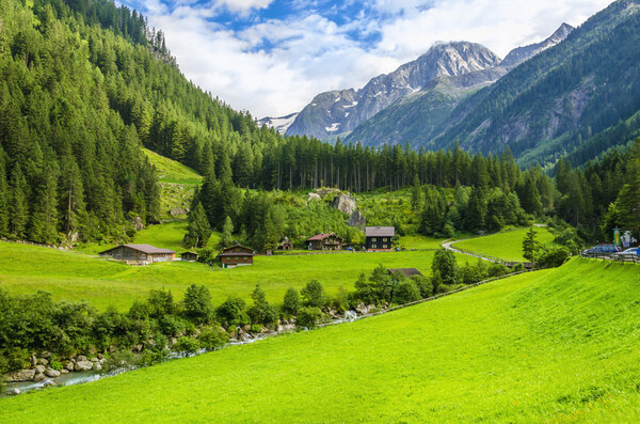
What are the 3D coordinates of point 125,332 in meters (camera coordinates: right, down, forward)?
(-26.48, 16.39, 50.19)

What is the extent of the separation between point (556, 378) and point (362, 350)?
20.6 m

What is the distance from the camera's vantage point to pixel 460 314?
44.8 m

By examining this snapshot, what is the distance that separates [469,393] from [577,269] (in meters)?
29.2

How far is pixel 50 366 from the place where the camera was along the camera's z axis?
43.2 m

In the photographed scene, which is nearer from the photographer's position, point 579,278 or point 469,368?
point 469,368

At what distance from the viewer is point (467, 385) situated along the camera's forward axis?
2119 centimetres

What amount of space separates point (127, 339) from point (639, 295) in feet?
179

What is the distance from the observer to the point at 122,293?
6181 centimetres

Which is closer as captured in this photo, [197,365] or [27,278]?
[197,365]

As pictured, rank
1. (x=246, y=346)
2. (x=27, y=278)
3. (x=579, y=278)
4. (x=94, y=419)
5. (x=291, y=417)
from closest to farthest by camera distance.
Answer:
(x=291, y=417), (x=94, y=419), (x=579, y=278), (x=246, y=346), (x=27, y=278)

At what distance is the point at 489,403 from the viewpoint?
16953mm

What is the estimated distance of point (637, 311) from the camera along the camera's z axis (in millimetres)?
23312

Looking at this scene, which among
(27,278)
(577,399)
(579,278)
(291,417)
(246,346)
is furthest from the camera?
(27,278)

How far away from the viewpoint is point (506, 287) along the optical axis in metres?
56.8

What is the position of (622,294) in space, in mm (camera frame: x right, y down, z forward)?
(22152, 6017, 27031)

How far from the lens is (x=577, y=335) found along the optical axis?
24.2 metres

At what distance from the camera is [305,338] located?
159 ft

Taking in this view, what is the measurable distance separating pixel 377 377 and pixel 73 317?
41.0 m

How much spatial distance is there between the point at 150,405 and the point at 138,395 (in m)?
4.21

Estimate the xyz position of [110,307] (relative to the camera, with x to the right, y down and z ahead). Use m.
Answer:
(-28.97, 13.12, 51.00)

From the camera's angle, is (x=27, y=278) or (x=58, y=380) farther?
(x=27, y=278)

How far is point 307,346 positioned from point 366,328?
29.9 feet
